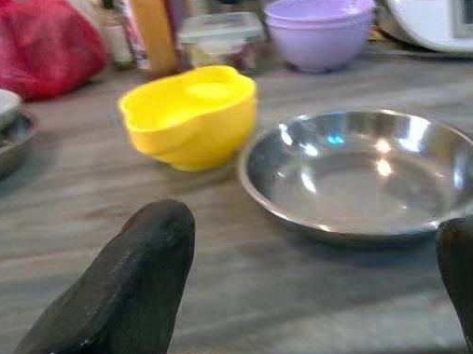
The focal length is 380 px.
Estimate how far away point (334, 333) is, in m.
0.184
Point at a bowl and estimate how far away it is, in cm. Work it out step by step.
Location: (189, 120)
Edges: (131, 139), (256, 103)
Apparent size = √((256 - 131)² + (139 - 103)²) = 130 px
Actual size ≈ 9.5 cm
Depth = focal length · actual size / apparent size = 380 · 9.5 / 130 = 27.8 cm
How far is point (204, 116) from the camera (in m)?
0.259
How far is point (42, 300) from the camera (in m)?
0.213
